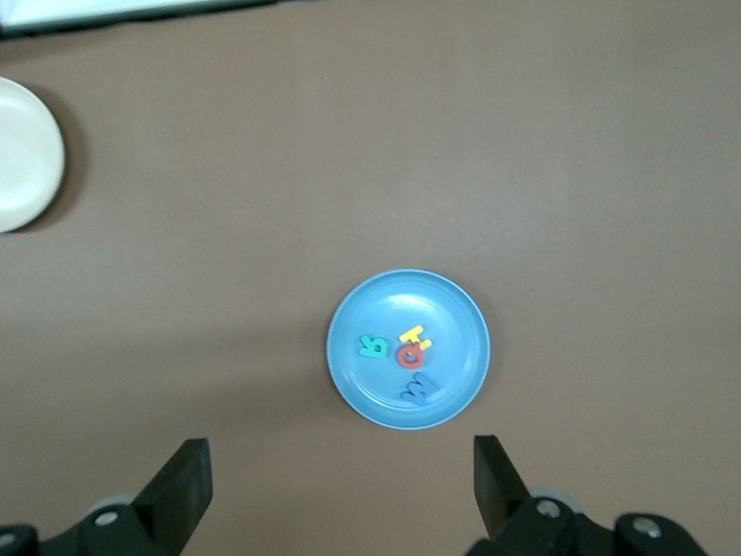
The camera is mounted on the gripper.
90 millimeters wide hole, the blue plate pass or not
No
